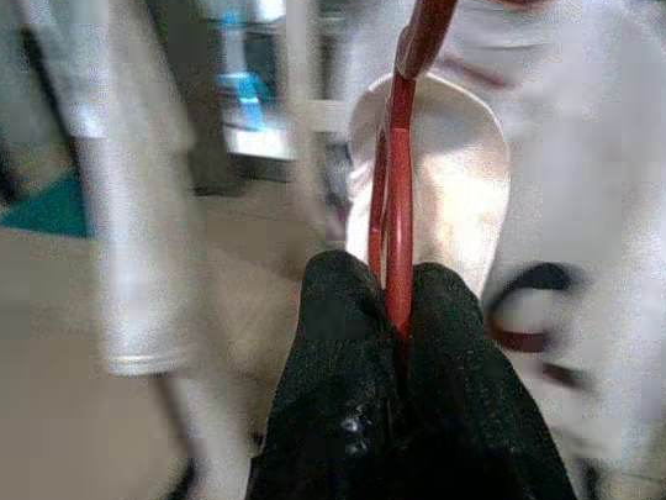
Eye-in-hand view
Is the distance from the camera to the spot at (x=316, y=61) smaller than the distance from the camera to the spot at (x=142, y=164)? No
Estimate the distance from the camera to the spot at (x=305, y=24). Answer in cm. 93.7 cm.
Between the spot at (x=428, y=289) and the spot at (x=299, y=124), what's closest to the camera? The spot at (x=428, y=289), it seems.
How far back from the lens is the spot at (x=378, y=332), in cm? Roughly 7.1 cm from the viewpoint.
